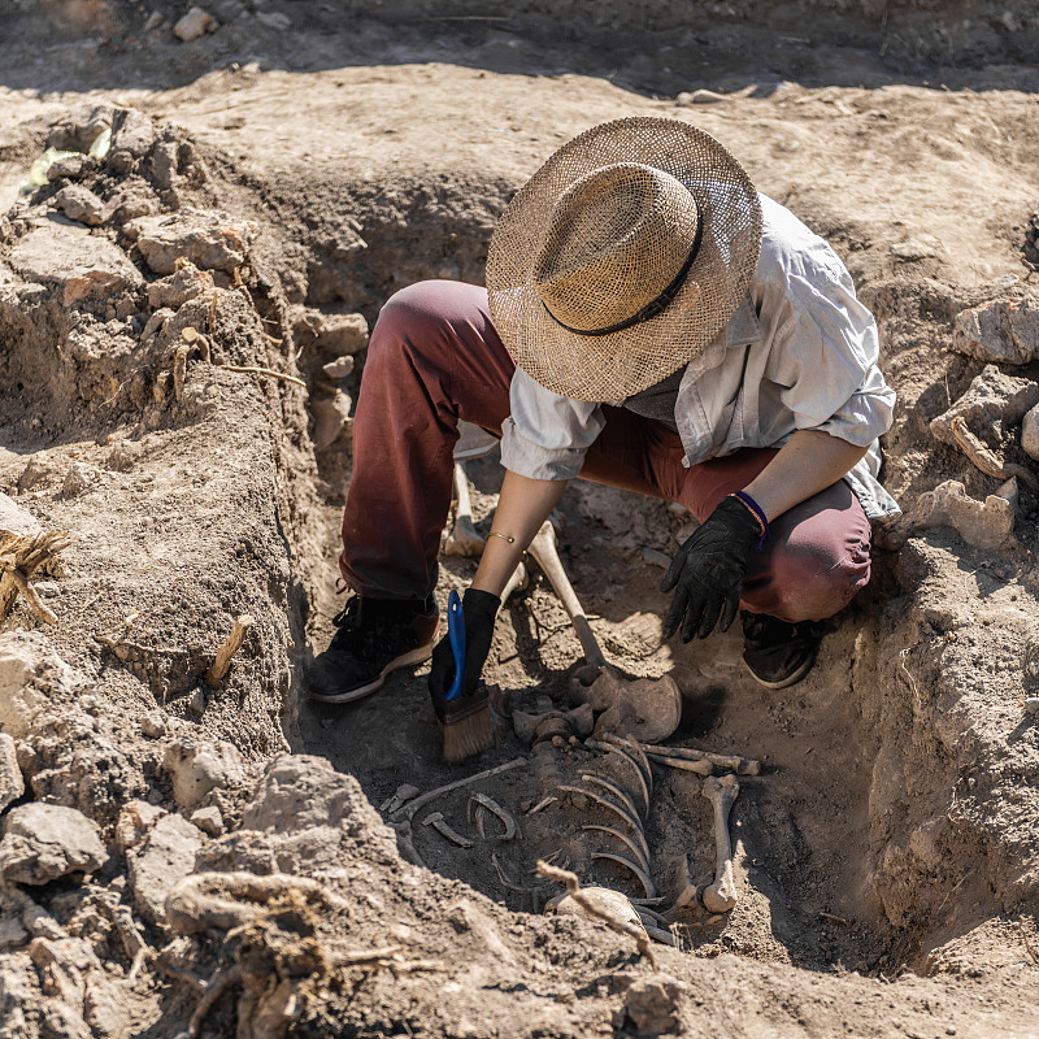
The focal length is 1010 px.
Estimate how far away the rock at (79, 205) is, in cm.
345.1
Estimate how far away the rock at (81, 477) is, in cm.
276.8
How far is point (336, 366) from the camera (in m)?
3.723
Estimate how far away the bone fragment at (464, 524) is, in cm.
350.8
